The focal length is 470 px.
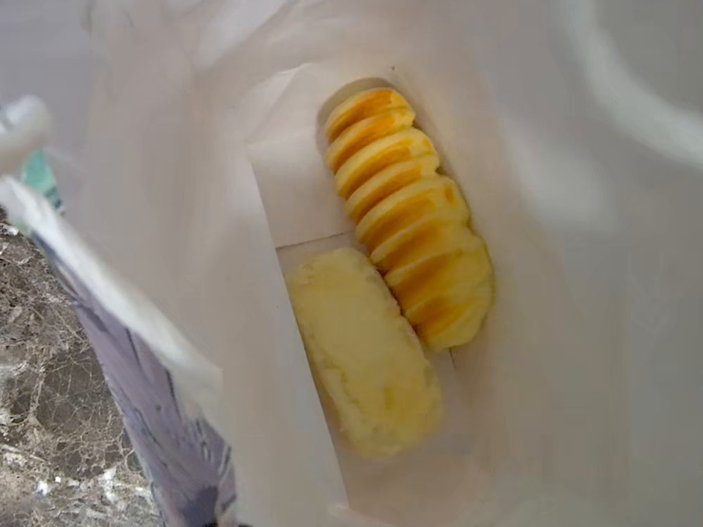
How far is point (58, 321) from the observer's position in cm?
27.7

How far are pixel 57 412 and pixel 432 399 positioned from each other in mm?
226

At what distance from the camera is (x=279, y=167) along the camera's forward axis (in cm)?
28.4

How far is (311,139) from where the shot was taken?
29.0 centimetres

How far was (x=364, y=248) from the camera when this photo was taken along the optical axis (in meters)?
0.283

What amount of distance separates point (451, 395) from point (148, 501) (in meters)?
0.191

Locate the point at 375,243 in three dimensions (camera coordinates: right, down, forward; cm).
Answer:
(1.0, -1.0, 26.9)

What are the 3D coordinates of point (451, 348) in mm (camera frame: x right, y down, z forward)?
(50, 44, 289)

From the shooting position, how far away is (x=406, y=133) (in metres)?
0.271

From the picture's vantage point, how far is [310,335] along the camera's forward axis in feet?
0.825

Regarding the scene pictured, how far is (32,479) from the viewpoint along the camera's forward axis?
0.258m

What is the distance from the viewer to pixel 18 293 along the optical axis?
27.5cm

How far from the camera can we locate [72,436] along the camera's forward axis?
0.268 m

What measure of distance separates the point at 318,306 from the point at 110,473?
16.9cm

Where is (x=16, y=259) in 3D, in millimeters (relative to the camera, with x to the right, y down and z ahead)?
(-227, -3, 278)
